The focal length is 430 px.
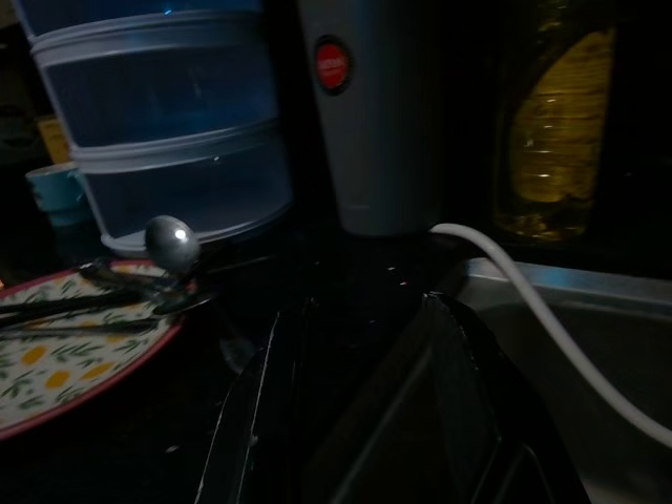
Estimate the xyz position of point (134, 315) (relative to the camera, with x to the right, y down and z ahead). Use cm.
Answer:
(-14.9, 5.6, 31.3)

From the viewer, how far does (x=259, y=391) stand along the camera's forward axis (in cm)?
7.3

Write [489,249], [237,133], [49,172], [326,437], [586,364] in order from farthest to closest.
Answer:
1. [49,172]
2. [237,133]
3. [489,249]
4. [586,364]
5. [326,437]

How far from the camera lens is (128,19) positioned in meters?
0.362

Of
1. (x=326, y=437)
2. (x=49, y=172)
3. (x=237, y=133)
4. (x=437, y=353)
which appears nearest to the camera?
(x=437, y=353)

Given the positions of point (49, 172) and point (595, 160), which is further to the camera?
point (49, 172)

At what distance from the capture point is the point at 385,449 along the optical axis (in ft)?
0.805

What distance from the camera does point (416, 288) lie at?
33.3 cm

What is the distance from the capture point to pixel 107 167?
16.22 inches

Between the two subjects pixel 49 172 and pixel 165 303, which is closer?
pixel 165 303

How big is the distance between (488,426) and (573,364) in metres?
0.307

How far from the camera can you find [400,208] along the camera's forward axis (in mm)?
401

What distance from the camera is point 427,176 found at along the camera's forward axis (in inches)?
15.64

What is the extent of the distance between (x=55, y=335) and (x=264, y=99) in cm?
34.1

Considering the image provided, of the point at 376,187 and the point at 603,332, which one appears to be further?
the point at 376,187

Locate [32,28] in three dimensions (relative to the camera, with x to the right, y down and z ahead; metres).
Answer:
(-0.280, -0.194, 0.393)

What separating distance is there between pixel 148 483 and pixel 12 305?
220mm

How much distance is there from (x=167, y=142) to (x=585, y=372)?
40.2 centimetres

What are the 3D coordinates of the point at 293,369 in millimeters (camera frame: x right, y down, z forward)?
(-8, 24, 78)

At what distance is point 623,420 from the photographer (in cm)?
30.9

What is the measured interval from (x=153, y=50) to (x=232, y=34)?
0.251 feet

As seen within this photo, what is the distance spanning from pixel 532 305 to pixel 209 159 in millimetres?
320

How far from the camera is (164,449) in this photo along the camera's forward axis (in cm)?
20.9
